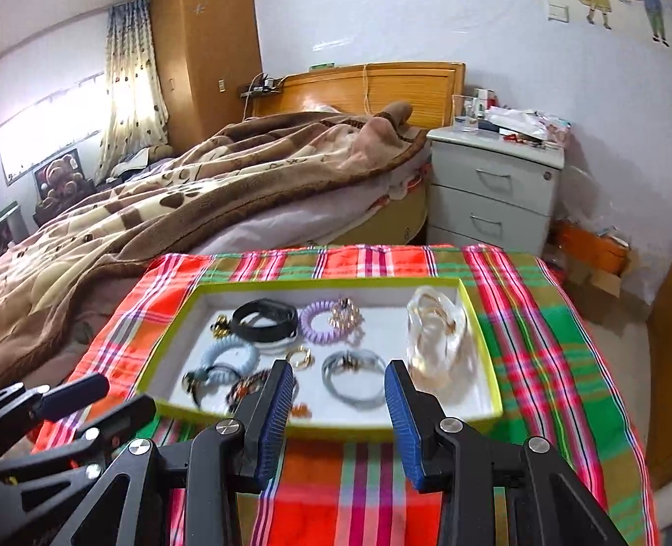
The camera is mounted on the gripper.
If I'm looking through this camera, how far away is the point at 344,396?
1. 10.4 cm 2. 21.3 cm 3. 7.3 cm 4. 14.9 cm

2

If I'm looking through this camera, how far away is the grey nightstand at 495,191?
1. 8.2 cm 2. 73.2 cm 3. 35.3 cm 4. 17.0 cm

2

If I'm looking through this camera, how far away is the plaid cloth at 548,337?
1. 75.6 cm 2. 23.6 cm 3. 42.3 cm 4. 135.1 cm

2

If I'm looking through this camera, how far away is the point at 509,386?
1. 41.5 cm 2. 20.4 cm

2

